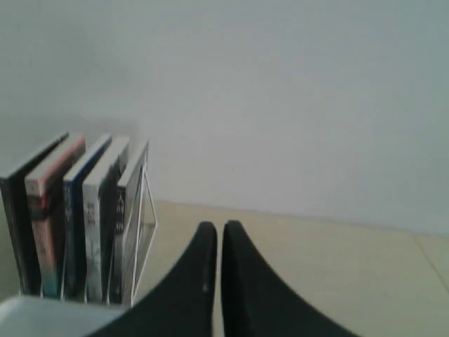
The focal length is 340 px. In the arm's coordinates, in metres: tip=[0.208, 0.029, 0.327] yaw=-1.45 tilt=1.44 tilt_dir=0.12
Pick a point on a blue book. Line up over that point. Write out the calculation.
Blue book: pixel (74, 210)
Where the gripper would land: below the picture
Offset right in the picture ≈ -0.172 m
Offset up in the picture ≈ 0.256 m
Picture right, in the arm's axes = (cos(yaw), sin(yaw)) = (cos(-1.45), sin(-1.45)) = (0.121, -0.993)
Picture up, in the arm's axes = (-sin(yaw), cos(yaw)) = (0.993, 0.121)
Move = offset right × picture right + offset up × picture up = -0.172 × (0.121, -0.993) + 0.256 × (0.993, 0.121) = (0.233, 0.202) m
Goal = tip + move = (0.208, 0.029) + (0.233, 0.202) = (0.441, 0.231) m
Distance to move = √(0.233² + 0.202²) = 0.308 m
Lined up before moving (within 0.02 m)? 0.308 ≥ 0.02, so no
